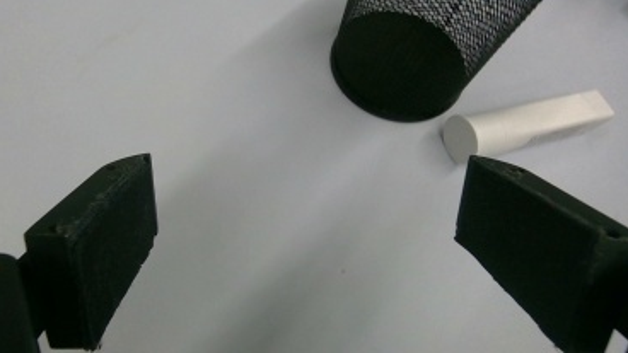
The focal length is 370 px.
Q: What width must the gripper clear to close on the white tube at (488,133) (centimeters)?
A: 2.0 centimeters.
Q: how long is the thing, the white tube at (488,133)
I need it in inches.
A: 3.7 inches.
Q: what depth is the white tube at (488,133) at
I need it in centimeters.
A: 18.9 centimeters.
